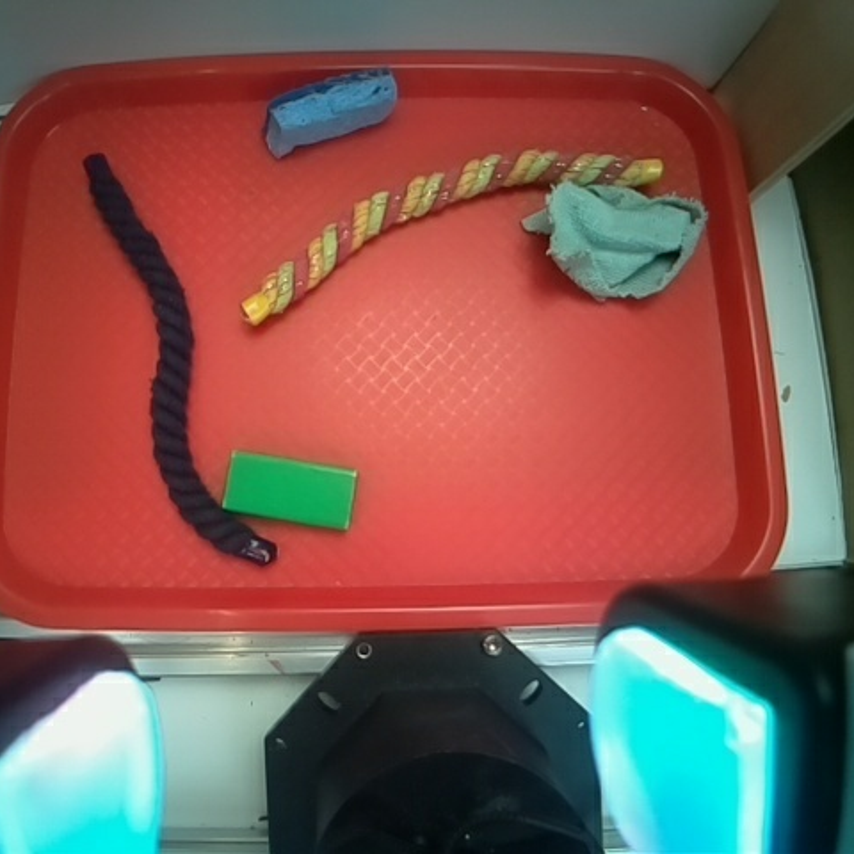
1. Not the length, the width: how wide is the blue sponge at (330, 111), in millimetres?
About 29 millimetres
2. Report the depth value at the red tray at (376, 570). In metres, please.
About 0.291 metres
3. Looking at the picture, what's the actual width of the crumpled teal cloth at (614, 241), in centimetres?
About 8.3 centimetres
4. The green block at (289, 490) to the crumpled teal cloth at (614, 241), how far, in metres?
About 0.202 metres
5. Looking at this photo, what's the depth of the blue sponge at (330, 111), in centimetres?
About 30.1 centimetres
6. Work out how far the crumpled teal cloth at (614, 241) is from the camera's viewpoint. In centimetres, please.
About 28.6 centimetres
